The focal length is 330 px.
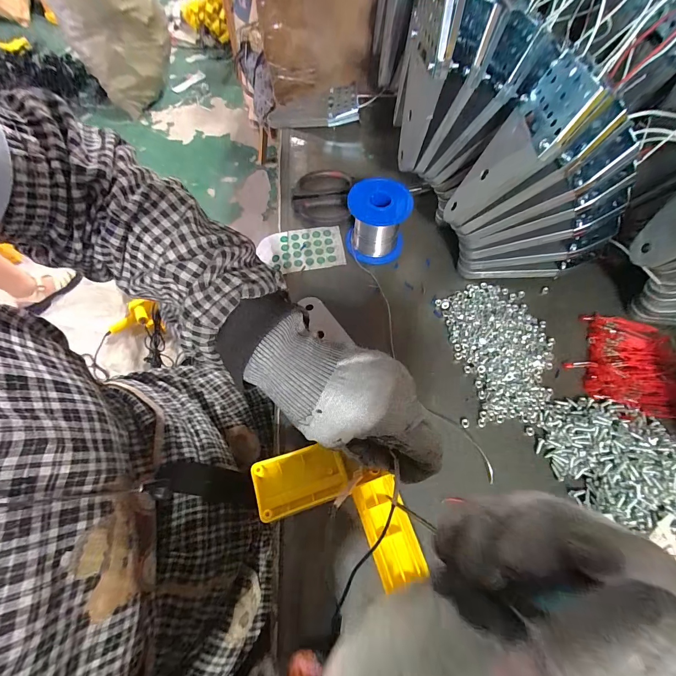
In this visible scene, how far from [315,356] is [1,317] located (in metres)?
0.17

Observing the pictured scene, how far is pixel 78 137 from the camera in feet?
0.73

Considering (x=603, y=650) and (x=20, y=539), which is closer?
(x=603, y=650)

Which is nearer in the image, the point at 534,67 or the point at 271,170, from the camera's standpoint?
the point at 534,67

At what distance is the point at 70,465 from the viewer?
17.1cm

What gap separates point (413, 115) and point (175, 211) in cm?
22.3

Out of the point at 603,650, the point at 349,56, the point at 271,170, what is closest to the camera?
the point at 603,650

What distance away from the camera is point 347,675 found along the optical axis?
125 millimetres

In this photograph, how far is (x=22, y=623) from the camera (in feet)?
0.46

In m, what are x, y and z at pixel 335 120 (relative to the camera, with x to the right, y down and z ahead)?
(-0.003, -0.298, 0.452)

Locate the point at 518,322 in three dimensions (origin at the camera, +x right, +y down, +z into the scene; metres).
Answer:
(0.182, -0.015, 0.332)

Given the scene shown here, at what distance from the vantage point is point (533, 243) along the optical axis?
31.4cm

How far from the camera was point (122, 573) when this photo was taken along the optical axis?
0.639 ft

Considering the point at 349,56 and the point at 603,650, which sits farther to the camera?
the point at 349,56

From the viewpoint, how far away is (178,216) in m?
0.25

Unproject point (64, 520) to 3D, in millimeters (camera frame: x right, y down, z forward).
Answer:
(-137, 92, 165)

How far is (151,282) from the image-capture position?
0.786 feet

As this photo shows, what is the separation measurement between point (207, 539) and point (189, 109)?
2.45 metres

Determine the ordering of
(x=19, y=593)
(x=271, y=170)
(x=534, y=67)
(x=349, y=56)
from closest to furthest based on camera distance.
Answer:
(x=19, y=593) → (x=534, y=67) → (x=349, y=56) → (x=271, y=170)

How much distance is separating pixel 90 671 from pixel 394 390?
0.23 meters

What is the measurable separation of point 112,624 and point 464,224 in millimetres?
382

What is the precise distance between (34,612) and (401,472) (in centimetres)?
19.8

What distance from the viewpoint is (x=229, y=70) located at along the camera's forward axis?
209.3cm
